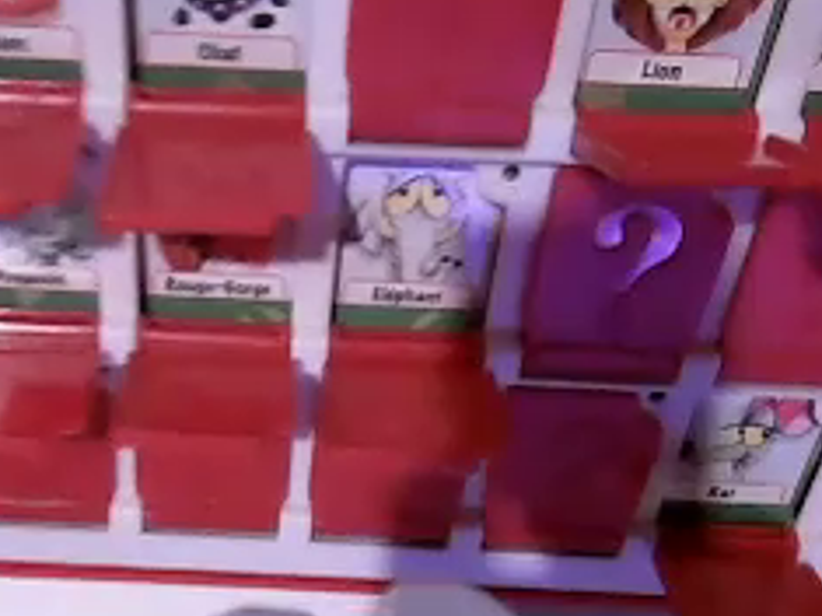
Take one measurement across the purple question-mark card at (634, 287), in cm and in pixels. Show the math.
True size ~ 3.0 cm
Edge pixels: (524, 269), (714, 301)
Size in pixels = sqrt((714 - 524)**2 + (301 - 269)**2) = 193 px
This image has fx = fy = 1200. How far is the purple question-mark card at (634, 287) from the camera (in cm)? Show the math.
Depth = focal length * true size / size in pixels = 1200 * 3.0 / 193 = 18.7 cm
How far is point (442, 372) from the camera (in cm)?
19.4
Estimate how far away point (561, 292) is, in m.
0.190
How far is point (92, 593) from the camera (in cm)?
24.1
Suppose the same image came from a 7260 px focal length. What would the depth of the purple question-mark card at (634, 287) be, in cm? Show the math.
Depth = focal length * true size / size in pixels = 7260 * 3.0 / 193 = 112.8 cm
